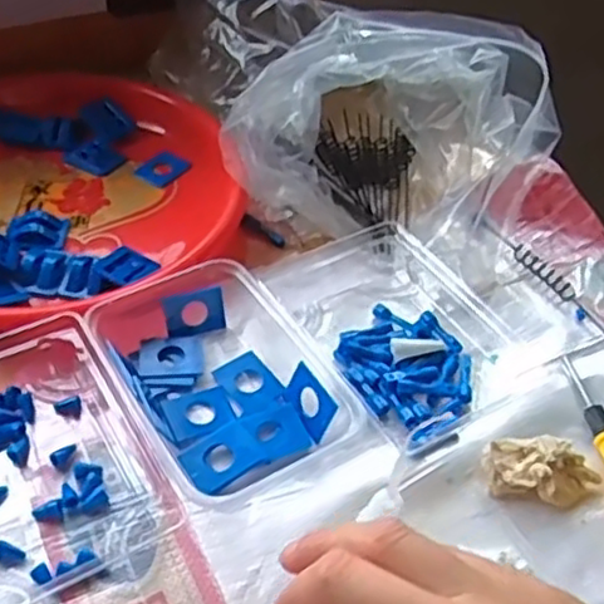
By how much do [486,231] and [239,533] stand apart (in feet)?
1.049

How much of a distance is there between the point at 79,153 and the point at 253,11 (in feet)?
0.606

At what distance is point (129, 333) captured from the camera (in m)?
0.525

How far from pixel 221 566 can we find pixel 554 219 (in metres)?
0.398

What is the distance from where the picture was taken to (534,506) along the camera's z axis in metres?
0.466

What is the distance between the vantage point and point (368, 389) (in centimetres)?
50.9

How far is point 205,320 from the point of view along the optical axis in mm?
543

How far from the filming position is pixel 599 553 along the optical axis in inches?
17.57

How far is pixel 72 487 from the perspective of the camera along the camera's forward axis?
1.468ft

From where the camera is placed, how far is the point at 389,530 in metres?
0.263

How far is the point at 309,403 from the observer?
48.9 cm

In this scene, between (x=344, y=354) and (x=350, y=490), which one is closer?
(x=350, y=490)

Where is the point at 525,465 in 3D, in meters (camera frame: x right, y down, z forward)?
(0.126, 0.092, 0.460)

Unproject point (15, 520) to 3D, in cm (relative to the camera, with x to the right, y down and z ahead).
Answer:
(-15.7, 12.0, 43.7)

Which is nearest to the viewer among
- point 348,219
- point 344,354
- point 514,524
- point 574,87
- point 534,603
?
point 534,603

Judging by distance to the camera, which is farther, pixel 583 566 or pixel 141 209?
pixel 141 209

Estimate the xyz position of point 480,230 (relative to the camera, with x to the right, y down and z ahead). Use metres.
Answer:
(0.141, -0.057, 0.637)

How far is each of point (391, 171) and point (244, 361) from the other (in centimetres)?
24.2

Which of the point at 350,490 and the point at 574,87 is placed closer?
the point at 350,490

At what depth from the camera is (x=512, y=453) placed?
47.1cm

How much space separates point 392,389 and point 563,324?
0.488 feet

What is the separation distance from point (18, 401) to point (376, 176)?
1.135ft

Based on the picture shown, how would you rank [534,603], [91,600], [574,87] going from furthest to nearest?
[574,87]
[91,600]
[534,603]
